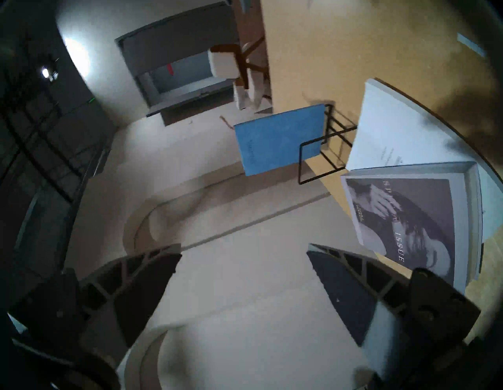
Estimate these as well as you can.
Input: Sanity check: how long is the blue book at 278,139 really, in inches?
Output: 8.7 inches.
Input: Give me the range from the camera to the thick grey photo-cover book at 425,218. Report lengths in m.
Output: 0.223 metres.
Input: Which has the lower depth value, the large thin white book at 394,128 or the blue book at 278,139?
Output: The large thin white book.
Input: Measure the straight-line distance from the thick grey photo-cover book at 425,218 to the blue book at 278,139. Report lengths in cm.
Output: 32.9 centimetres.
